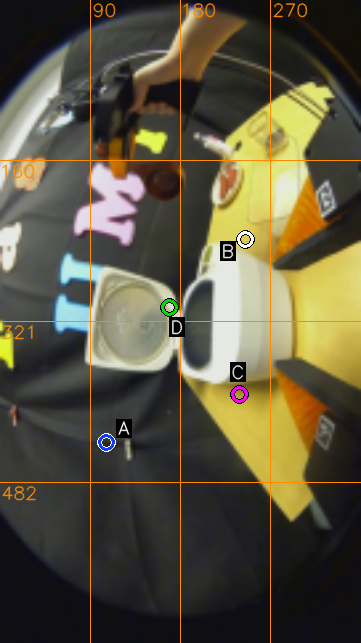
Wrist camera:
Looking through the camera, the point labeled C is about 47.6 centimeters away.
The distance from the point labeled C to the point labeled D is 31.6 centimeters.
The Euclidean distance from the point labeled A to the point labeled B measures 103.7 centimeters.
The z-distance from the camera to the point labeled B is 55.4 centimeters.
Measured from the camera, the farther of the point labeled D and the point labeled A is the point labeled A.
